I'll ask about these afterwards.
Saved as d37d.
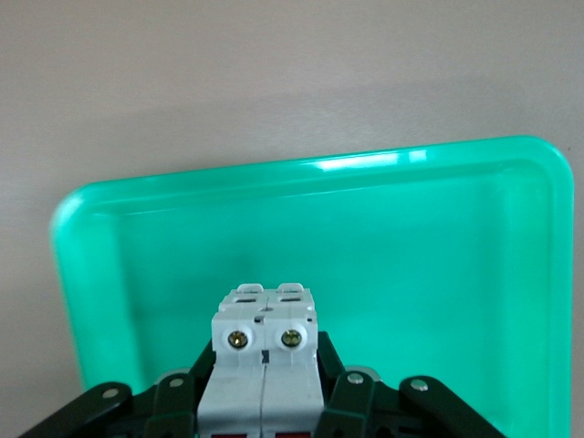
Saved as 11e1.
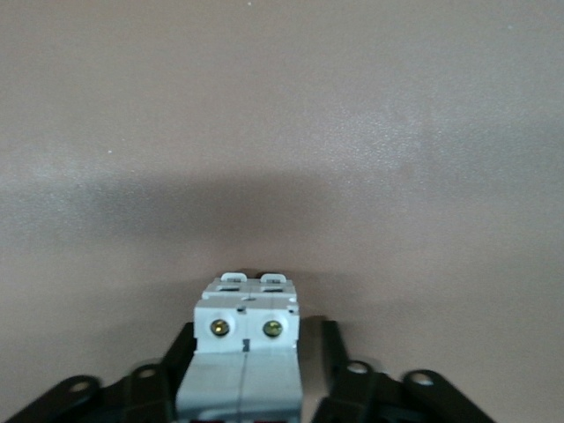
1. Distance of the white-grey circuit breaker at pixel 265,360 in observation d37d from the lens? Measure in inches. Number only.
4.8
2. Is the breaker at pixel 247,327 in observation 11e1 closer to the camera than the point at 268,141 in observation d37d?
yes
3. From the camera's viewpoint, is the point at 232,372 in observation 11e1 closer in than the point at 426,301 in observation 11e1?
yes
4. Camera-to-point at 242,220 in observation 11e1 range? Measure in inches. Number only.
6.1
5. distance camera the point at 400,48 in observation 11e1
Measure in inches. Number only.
5.7
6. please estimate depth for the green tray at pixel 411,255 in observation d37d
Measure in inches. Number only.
10.1
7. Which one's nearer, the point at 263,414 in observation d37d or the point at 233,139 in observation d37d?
point at 263,414 in observation d37d
